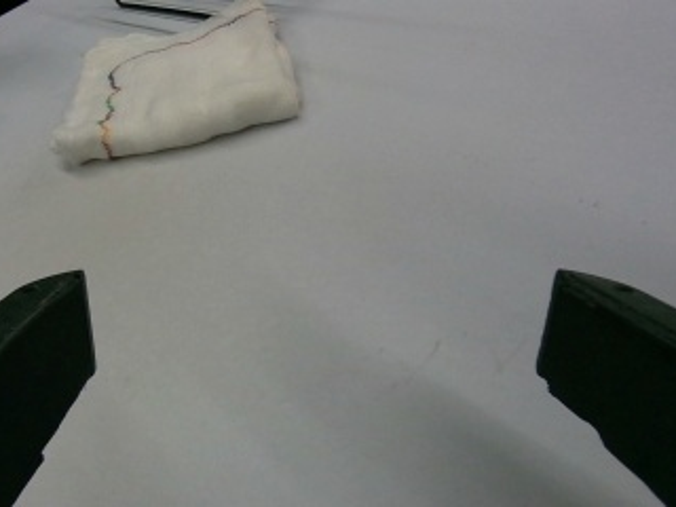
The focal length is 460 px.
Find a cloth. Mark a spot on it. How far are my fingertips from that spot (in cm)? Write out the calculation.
Where the fingertips would meet: pixel (308, 280), depth: about 11.2 cm
Cloth: pixel (180, 87), depth: about 26.1 cm
Ahead = object depth - fingertip depth = 26.1 - 11.2 = 14.9 cm
Right of the fingertips: about -6.1 cm
Down from the fingertips: about -10.1 cm
Total distance = sqrt(ahead^2 + right^2 + down^2) = sqrt(14.9^2 + (-6.1)^2 + (-10.1)^2) = 19.0 cm
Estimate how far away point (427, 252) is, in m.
0.17
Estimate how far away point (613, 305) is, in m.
0.07
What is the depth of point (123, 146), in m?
0.25
